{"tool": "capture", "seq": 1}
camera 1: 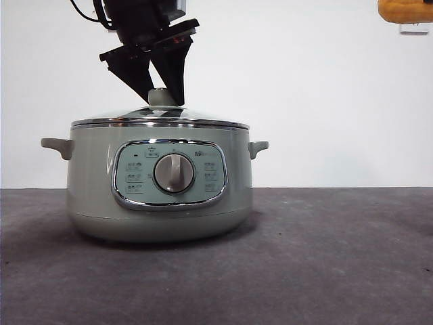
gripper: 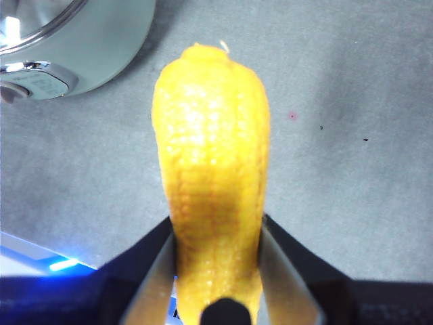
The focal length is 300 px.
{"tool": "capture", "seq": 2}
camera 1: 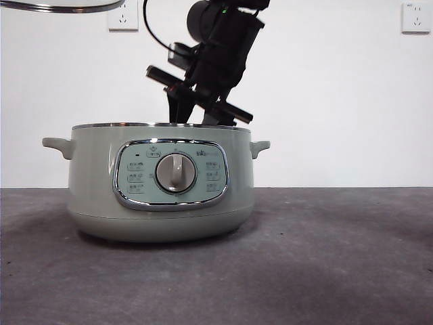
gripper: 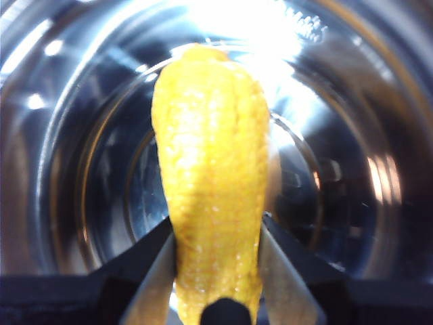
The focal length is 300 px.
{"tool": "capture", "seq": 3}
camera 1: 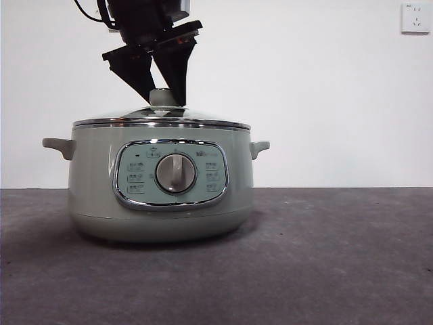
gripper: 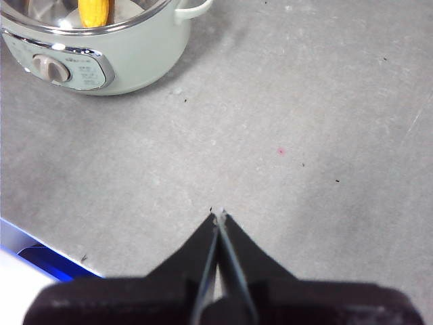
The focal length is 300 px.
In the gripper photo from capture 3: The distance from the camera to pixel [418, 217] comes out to 436 mm.
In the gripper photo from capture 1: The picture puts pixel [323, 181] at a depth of 368 mm.
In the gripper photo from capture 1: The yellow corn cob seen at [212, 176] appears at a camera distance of 106 mm.
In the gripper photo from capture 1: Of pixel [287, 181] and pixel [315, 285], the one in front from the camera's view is pixel [315, 285].
